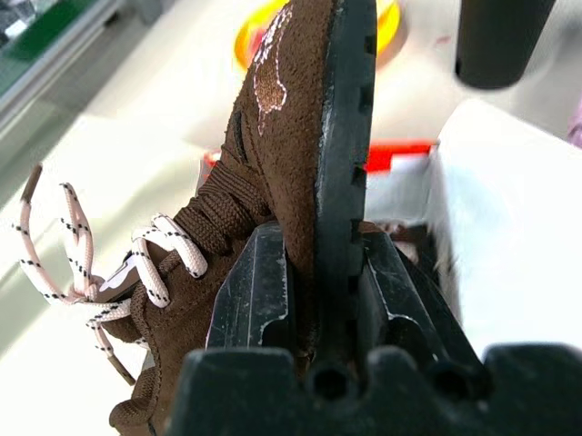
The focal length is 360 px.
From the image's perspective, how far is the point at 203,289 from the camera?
4.37 inches

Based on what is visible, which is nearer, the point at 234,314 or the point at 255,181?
the point at 234,314

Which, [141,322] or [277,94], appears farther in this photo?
[141,322]

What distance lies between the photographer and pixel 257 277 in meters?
0.070

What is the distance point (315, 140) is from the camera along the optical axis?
0.071 m

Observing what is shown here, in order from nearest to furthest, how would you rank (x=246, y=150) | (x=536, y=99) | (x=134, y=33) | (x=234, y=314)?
1. (x=234, y=314)
2. (x=246, y=150)
3. (x=536, y=99)
4. (x=134, y=33)

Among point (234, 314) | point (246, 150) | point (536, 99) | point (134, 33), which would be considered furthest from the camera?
point (134, 33)

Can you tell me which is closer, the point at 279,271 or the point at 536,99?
the point at 279,271

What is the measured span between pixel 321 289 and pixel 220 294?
0.021 metres

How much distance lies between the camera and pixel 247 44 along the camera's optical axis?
43.8 cm

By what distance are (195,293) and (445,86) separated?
339 millimetres

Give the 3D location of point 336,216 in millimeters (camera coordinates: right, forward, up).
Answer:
(10, 72, 0)

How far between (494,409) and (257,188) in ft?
0.262

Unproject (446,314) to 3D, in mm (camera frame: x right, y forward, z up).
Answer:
(28, 64, -17)

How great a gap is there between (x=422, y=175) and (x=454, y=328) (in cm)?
20.6

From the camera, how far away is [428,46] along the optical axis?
1.265 feet

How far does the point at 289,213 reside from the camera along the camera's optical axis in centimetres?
7.6

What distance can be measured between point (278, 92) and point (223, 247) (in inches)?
2.06

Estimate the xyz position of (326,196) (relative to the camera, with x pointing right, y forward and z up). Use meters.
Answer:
(0.008, 0.071, 0.004)

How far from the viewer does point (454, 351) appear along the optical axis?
60 millimetres

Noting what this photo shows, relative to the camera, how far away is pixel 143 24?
1.770 ft

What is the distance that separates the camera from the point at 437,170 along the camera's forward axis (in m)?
0.238

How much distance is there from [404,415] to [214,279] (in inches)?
2.85
